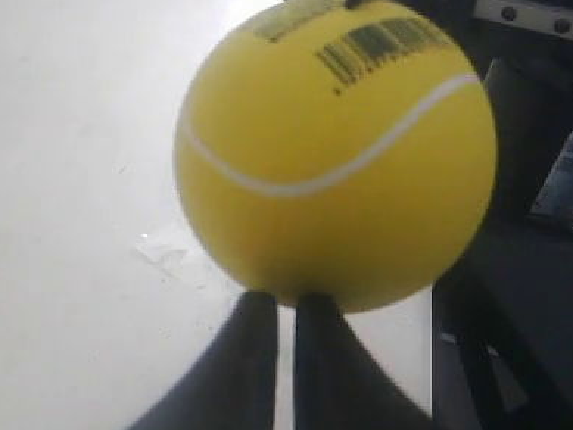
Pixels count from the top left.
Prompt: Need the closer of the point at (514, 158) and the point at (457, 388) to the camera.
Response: The point at (457, 388)

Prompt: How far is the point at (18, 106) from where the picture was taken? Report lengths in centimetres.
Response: 46.7 centimetres

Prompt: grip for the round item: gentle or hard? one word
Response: Gentle

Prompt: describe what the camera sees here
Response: A yellow ball with a white curved line and a barcode sits close to the dark gripper fingers, over a white surface with dark equipment on the right.

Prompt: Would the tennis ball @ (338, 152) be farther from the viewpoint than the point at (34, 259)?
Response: No

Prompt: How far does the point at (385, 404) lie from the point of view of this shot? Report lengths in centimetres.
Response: 8.3 centimetres

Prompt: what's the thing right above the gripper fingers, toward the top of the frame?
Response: yellow toy tennis ball

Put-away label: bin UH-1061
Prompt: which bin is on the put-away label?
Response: The put-away label says bin UH-1061.

